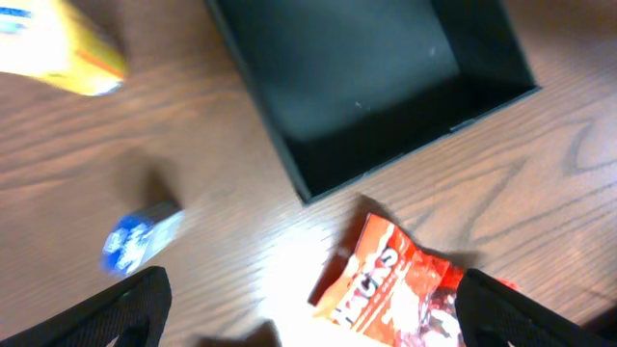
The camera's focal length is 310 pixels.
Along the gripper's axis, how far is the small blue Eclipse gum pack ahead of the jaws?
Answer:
Around 98 millimetres to go.
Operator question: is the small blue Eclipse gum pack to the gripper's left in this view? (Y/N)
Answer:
Y
